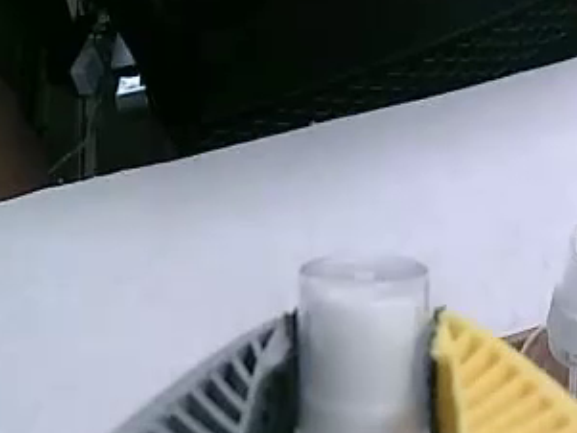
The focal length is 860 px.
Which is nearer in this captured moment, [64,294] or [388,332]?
[388,332]

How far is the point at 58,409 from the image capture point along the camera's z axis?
44.7cm

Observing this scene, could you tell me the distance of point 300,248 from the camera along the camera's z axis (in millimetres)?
487

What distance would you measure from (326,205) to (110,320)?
5.26 inches

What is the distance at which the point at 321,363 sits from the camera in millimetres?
125

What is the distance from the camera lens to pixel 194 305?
1.558ft

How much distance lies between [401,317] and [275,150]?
42.6 centimetres

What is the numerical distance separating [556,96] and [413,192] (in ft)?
0.384

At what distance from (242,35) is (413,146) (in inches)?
9.21

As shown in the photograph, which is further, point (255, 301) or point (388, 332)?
point (255, 301)

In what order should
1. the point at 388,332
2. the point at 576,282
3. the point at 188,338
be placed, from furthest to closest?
the point at 188,338
the point at 576,282
the point at 388,332

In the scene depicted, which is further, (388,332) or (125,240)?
(125,240)

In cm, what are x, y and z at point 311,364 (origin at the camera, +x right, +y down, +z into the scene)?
(0.3, 2.1, 12.6)

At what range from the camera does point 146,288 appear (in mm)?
490

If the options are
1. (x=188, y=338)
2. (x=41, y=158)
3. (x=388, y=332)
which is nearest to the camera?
(x=388, y=332)

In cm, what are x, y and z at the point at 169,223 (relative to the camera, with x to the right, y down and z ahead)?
(-6.9, 0.4, 52.0)

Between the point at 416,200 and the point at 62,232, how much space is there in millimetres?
210

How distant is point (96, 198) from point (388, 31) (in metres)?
0.289

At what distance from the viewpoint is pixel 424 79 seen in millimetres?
747

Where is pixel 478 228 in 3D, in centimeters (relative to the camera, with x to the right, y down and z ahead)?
(10.4, 0.7, 47.0)

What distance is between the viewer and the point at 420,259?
1.525 ft

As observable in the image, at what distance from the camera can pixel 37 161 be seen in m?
1.891

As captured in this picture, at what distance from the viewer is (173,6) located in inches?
26.09
